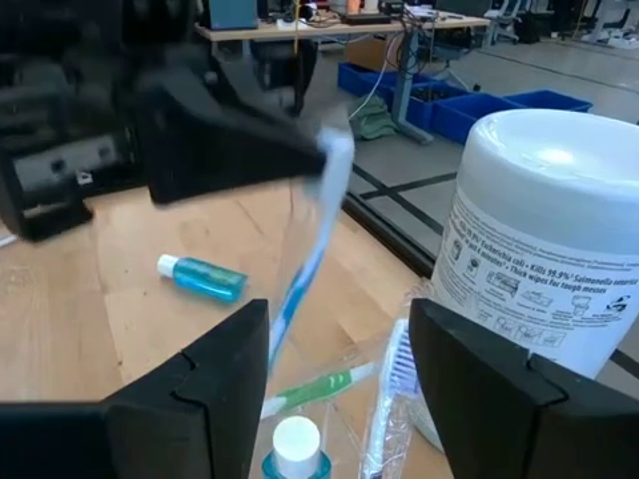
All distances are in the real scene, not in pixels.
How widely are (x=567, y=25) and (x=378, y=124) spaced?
4075mm

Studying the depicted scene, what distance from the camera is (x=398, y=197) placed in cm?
232.3

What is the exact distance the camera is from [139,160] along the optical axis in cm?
18.6

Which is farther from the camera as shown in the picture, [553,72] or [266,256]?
[553,72]

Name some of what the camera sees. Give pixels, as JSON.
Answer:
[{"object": "blue toothbrush", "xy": [317, 252]}]

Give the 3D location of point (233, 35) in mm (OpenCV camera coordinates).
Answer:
(-397, -942, 1970)

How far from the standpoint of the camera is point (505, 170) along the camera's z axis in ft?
0.648

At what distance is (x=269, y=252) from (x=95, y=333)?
7.62 inches

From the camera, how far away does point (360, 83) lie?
3.388m

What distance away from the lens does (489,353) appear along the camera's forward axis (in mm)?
76

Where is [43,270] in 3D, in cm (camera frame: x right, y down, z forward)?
(-28.6, 3.2, 43.0)

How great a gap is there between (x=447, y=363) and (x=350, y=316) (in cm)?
32.6

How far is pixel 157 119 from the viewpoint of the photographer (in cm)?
17.6

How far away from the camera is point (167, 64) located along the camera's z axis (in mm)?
187

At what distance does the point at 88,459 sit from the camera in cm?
3.5

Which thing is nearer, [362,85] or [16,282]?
[16,282]

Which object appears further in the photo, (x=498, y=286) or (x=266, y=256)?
(x=266, y=256)

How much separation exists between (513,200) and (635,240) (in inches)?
1.97
